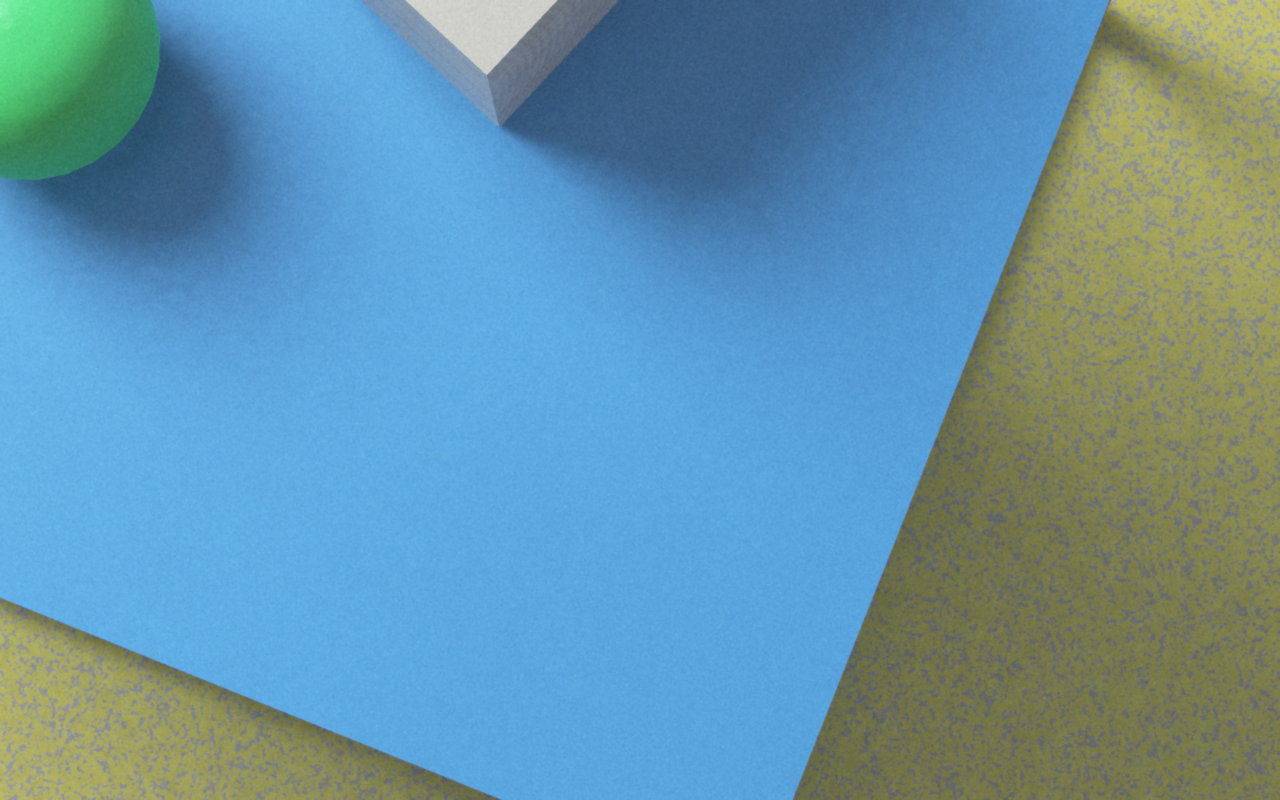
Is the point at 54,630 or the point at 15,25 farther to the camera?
the point at 54,630

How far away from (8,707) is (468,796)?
0.150 metres

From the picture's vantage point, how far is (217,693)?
4.888 ft

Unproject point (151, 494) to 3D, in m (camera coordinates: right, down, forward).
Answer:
(-0.124, 0.024, 1.184)

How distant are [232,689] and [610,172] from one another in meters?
0.163

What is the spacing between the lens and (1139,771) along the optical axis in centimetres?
148.5

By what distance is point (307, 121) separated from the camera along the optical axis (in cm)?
119.3

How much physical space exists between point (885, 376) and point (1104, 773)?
0.336 meters

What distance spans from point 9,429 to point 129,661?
0.314 m

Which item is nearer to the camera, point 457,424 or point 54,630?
point 457,424

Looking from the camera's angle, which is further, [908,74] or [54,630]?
[54,630]

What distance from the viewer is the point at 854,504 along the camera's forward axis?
1.183 meters

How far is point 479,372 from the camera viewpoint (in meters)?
1.187

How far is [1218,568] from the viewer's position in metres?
1.492

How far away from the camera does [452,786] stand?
148.7cm

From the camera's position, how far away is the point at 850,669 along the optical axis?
4.886ft

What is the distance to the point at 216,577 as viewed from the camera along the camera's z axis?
1182mm

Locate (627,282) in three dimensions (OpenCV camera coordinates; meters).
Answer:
(-0.003, -0.030, 1.189)

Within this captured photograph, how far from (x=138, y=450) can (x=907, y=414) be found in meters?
0.195

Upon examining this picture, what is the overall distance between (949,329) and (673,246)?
73 millimetres

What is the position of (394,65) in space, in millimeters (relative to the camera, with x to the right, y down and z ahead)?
(-63, -86, 1194)
